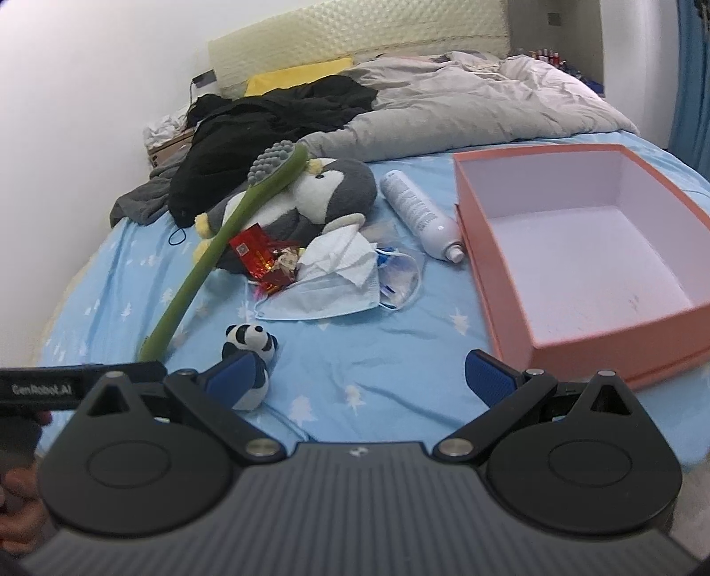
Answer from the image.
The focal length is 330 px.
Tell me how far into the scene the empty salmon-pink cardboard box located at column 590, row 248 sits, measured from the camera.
39.3 cm
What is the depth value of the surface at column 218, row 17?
146.3 cm
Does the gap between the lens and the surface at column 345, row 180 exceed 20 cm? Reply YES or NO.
YES
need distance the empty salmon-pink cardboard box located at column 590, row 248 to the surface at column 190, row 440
50.5 cm
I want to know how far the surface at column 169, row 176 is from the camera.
97.8 cm
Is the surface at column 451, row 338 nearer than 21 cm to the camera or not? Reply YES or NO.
NO
